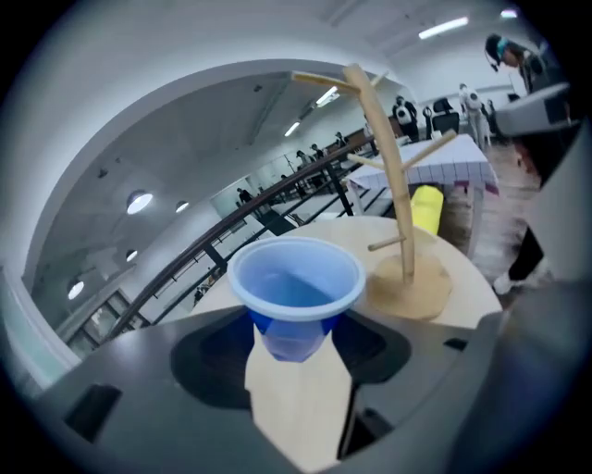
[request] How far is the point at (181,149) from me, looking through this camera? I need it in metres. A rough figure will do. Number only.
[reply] 3.0
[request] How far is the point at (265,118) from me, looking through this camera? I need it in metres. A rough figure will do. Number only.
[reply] 4.0
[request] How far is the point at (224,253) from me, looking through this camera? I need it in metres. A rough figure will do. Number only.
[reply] 5.4
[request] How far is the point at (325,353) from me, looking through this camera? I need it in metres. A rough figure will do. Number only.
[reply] 0.2
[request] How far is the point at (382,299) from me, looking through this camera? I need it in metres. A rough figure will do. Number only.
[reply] 0.2
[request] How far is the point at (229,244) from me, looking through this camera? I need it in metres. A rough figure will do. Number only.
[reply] 5.6
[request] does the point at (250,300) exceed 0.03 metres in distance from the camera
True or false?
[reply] True.
